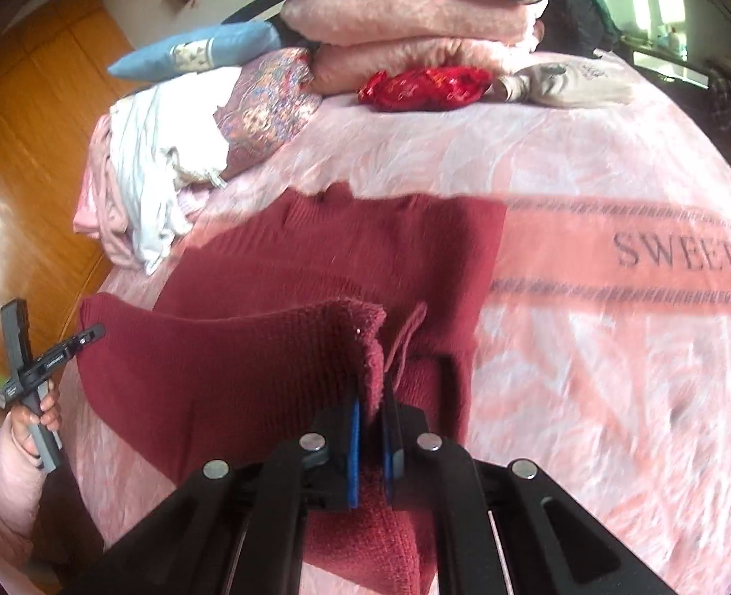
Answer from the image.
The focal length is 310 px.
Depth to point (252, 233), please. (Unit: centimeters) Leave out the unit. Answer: 44.4
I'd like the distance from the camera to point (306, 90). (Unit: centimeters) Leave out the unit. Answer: 74.0
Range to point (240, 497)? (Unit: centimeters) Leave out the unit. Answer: 6.2
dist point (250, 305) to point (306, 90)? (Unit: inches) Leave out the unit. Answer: 29.2
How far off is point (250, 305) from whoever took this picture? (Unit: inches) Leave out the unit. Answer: 13.0
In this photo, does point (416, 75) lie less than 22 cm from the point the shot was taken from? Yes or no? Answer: no
